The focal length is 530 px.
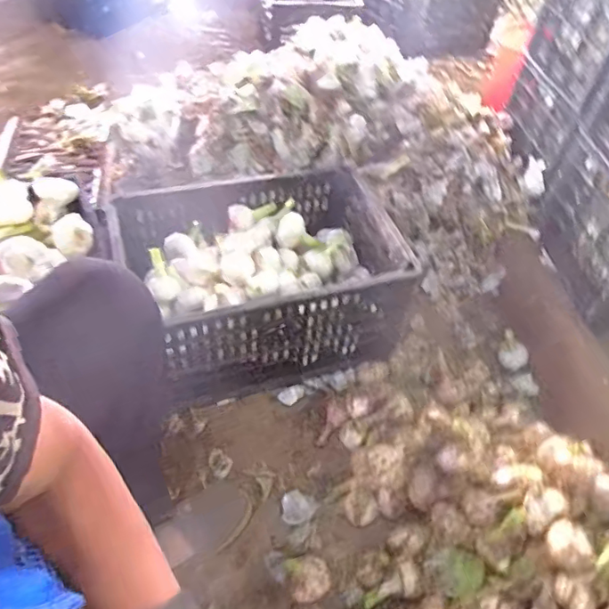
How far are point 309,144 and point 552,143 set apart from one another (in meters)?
0.503

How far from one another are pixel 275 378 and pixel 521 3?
2.136 metres

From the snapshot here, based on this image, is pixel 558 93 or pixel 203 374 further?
pixel 558 93

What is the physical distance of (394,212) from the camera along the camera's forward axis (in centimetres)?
110.1

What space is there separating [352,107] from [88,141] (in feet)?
1.738

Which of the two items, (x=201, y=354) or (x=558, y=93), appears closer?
(x=201, y=354)

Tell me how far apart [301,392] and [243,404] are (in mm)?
100

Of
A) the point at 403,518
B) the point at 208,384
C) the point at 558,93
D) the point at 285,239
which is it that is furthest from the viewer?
the point at 558,93

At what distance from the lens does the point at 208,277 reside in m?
0.817

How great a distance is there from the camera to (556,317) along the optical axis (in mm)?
980

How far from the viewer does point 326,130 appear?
1.061 metres

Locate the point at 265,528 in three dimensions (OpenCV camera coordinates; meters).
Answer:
(-0.055, 0.316, 0.749)

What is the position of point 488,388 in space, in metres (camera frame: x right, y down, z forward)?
(0.319, 0.146, 0.922)

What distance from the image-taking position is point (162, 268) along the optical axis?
0.809 m

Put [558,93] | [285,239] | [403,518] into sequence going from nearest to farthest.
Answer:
[403,518] < [285,239] < [558,93]

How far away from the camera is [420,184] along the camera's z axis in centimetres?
108.9

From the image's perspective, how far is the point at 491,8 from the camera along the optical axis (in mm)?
1944

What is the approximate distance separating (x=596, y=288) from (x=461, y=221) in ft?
1.046

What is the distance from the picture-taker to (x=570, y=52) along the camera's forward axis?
40.26 inches

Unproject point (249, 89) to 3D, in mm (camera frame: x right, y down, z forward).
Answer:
(-108, -425, 1050)

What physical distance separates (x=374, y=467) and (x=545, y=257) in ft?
1.885

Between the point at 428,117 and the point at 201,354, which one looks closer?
the point at 201,354

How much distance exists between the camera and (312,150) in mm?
1100
